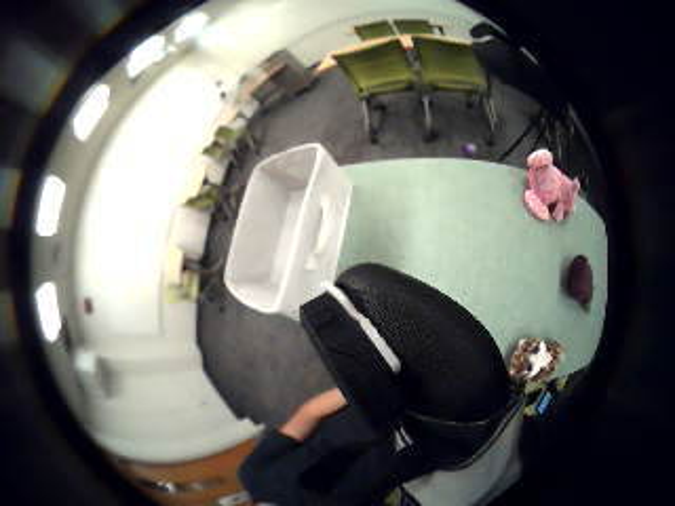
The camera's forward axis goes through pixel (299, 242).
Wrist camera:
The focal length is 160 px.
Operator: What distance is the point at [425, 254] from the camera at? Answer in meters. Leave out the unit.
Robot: 0.283
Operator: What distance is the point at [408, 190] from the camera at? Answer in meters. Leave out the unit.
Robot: 0.330
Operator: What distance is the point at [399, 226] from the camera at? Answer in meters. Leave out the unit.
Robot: 0.329
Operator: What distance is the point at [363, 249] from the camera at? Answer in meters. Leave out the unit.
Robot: 0.369
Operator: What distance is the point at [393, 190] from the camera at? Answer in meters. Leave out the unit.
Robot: 0.353
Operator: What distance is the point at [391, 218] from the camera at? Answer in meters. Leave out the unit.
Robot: 0.344
